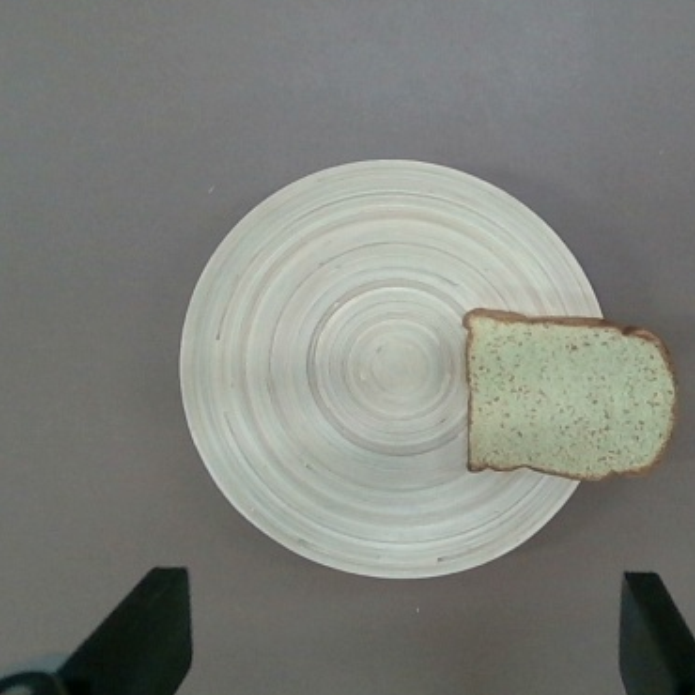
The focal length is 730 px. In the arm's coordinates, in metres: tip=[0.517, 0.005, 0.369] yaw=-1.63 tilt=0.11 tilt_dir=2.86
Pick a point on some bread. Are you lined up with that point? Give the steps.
Bread: pixel (571, 395)
Where the gripper would land: (453, 297)
Gap right in the image ≈ 0.080 m
Gap up in the image ≈ -0.060 m
Image right, in the arm's axes = (cos(yaw), sin(yaw)) = (cos(-1.63), sin(-1.63)) = (-0.059, -0.998)
Image up, in the arm's axes = (-sin(yaw), cos(yaw)) = (0.998, -0.059)
Move = gap right * image right + gap up * image up = 0.080 * (-0.059, -0.998) + (-0.060) * (0.998, -0.059) = (-0.065, -0.076) m
Target = tip + move = (0.517, 0.005) + (-0.065, -0.076) = (0.452, -0.071) m
Distance to move = sqrt((-0.065)^2 + (-0.076)^2) = 0.100 m
Lined up (within 0.02 m)? 0.100 >= 0.02, so no
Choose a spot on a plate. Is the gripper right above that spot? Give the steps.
Plate: pixel (325, 395)
Where the gripper would land: (453, 297)
Gap right in the image ≈ -0.095 m
Gap up in the image ≈ -0.072 m
Image right, in the arm's axes = (cos(yaw), sin(yaw)) = (cos(-1.63), sin(-1.63)) = (-0.059, -0.998)
Image up, in the arm's axes = (-sin(yaw), cos(yaw)) = (0.998, -0.059)
Move = gap right * image right + gap up * image up = -0.095 * (-0.059, -0.998) + (-0.072) * (0.998, -0.059) = (-0.066, 0.099) m
Target = tip + move = (0.517, 0.005) + (-0.066, 0.099) = (0.451, 0.104) m
Distance to move = sqrt((-0.066)^2 + 0.099^2) = 0.119 m
Lined up (within 0.02 m)? 0.119 >= 0.02, so no
